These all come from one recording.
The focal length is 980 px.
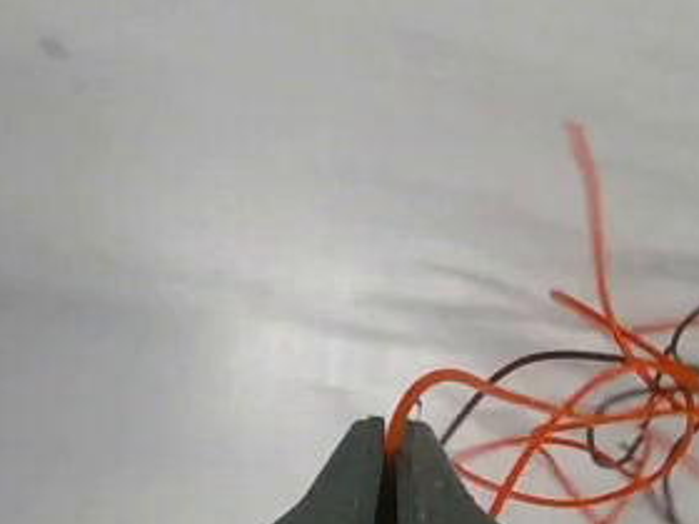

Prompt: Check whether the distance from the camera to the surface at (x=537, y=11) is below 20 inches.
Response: Yes

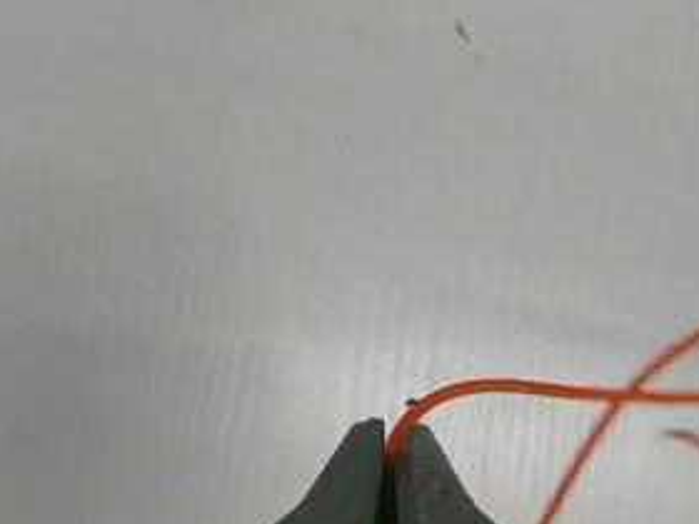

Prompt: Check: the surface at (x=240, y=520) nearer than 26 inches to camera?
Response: Yes

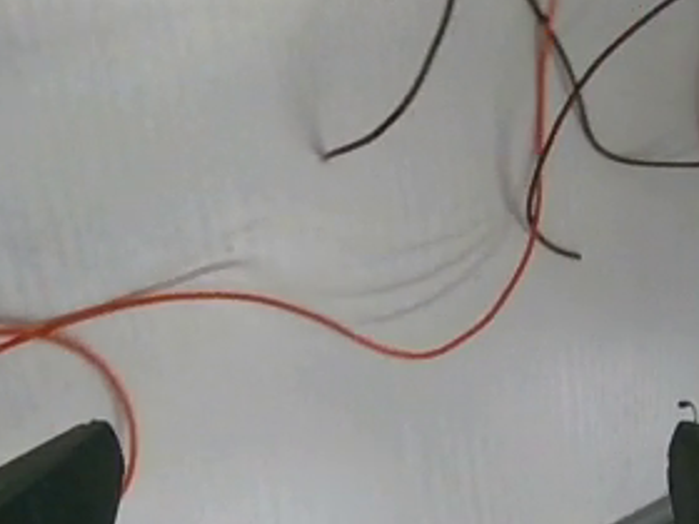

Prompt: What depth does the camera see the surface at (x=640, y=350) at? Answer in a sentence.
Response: The range from the camera to the surface at (x=640, y=350) is 13.6 inches.

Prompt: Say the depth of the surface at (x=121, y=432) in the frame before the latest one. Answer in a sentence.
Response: The distance between the camera and the surface at (x=121, y=432) in the frame before the latest one comes out to 11.6 inches.

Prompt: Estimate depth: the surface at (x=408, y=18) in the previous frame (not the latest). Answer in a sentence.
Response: The z-distance from the camera to the surface at (x=408, y=18) in the previous frame (not the latest) is 12.4 inches.

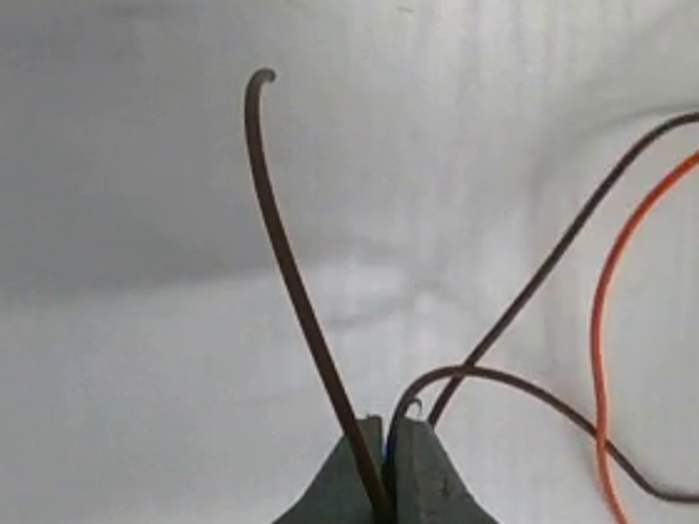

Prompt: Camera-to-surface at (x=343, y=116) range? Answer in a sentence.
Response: The estimated depth of the surface at (x=343, y=116) from the camera is 6.6 inches.

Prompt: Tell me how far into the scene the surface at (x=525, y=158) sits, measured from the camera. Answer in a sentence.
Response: The distance between the camera and the surface at (x=525, y=158) comes out to 6.9 inches.

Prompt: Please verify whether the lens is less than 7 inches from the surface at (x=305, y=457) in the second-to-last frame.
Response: No

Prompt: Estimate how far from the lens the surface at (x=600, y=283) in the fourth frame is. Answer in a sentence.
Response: Along the camera's viewing axis, the surface at (x=600, y=283) in the fourth frame is 7.3 inches out.

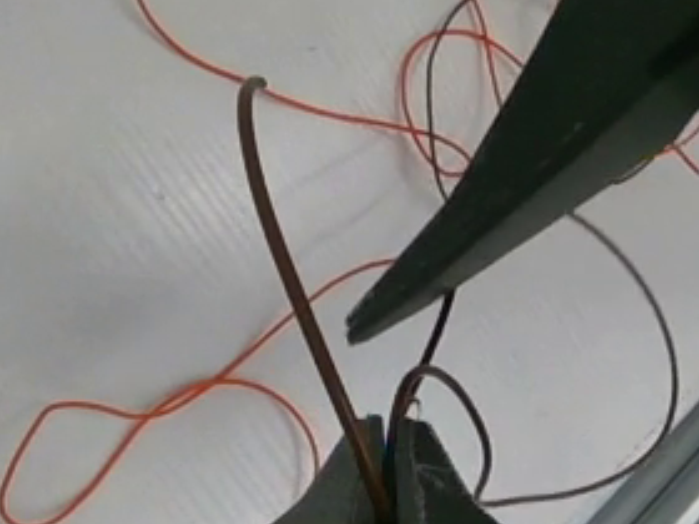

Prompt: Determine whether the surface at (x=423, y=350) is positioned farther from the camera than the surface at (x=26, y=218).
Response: Yes

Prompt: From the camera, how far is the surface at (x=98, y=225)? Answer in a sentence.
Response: In camera coordinates, the surface at (x=98, y=225) has a depth of 13.3 inches.

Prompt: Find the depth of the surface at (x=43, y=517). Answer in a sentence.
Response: Along the camera's viewing axis, the surface at (x=43, y=517) is 12.5 inches out.

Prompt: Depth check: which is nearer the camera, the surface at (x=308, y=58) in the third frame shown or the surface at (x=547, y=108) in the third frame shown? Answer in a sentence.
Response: Looking at the surface at (x=308, y=58) in the third frame shown and the surface at (x=547, y=108) in the third frame shown, what sits nearer the lens is the surface at (x=308, y=58) in the third frame shown.

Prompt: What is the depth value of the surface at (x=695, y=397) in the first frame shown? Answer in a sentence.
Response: The distance from the camera to the surface at (x=695, y=397) in the first frame shown is 11.8 inches.

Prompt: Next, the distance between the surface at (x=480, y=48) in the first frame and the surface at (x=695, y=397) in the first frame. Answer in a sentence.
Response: Measured in 3D, the distance from the surface at (x=480, y=48) in the first frame to the surface at (x=695, y=397) in the first frame is 5.0 inches.

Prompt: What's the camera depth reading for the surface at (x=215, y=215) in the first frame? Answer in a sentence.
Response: The distance between the lens and the surface at (x=215, y=215) in the first frame is 10.3 inches.

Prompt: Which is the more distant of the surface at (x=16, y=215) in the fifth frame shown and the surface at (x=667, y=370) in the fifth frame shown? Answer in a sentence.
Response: From the camera's viewpoint, the farther of the surface at (x=16, y=215) in the fifth frame shown and the surface at (x=667, y=370) in the fifth frame shown is the surface at (x=667, y=370) in the fifth frame shown.

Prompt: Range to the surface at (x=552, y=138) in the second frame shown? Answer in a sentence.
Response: Seen from the camera, the surface at (x=552, y=138) in the second frame shown lies at a depth of 12.5 inches.

